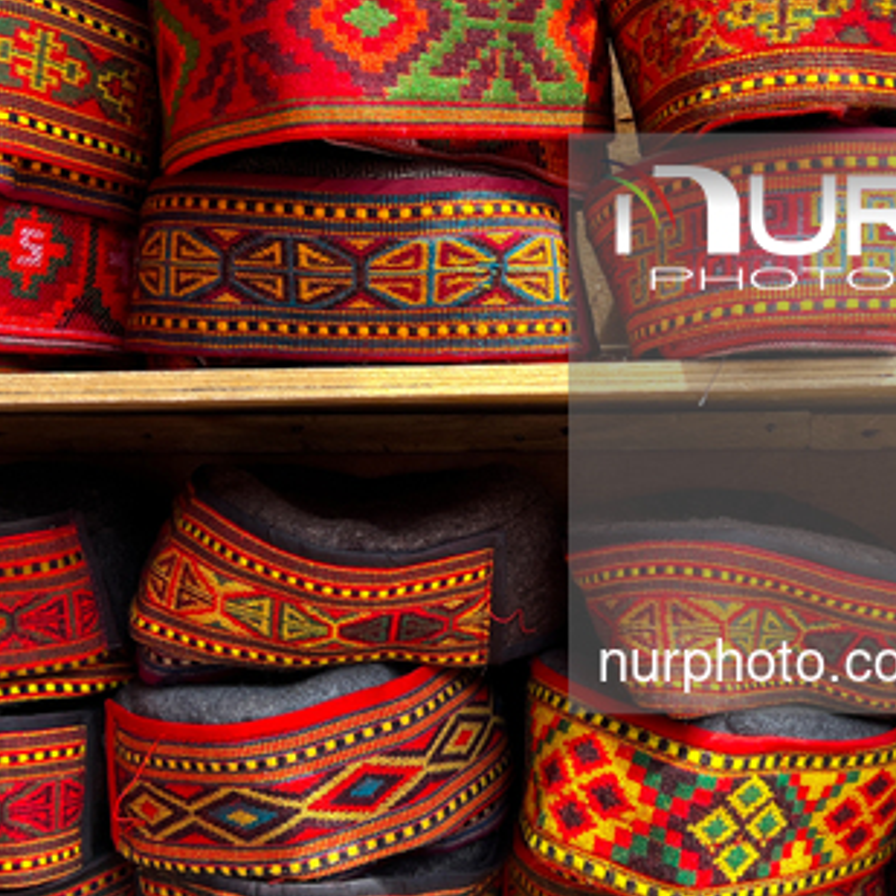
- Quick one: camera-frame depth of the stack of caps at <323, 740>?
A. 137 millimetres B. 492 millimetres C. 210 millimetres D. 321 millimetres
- B
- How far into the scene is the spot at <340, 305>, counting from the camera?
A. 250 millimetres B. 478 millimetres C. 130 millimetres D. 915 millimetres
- B
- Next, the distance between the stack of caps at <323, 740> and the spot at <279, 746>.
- 18 millimetres
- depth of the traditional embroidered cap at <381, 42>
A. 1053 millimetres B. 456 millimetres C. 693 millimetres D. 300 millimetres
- B
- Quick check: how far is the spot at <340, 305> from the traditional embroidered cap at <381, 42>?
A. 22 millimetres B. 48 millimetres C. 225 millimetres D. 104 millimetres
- D
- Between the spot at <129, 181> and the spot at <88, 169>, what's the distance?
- 22 millimetres
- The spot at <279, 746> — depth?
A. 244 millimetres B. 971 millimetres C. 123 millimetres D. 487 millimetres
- D
